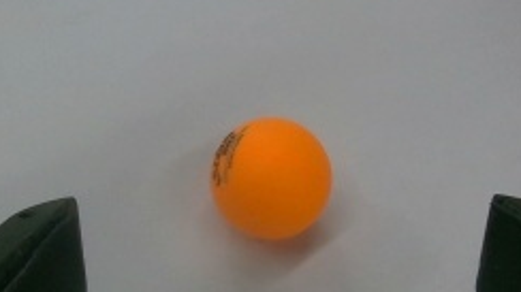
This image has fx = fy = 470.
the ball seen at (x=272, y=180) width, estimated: 4 centimetres
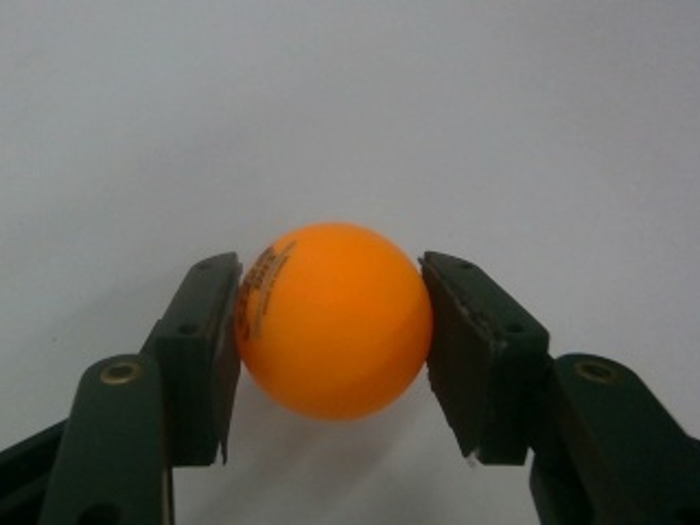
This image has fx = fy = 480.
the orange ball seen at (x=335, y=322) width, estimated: 3 centimetres
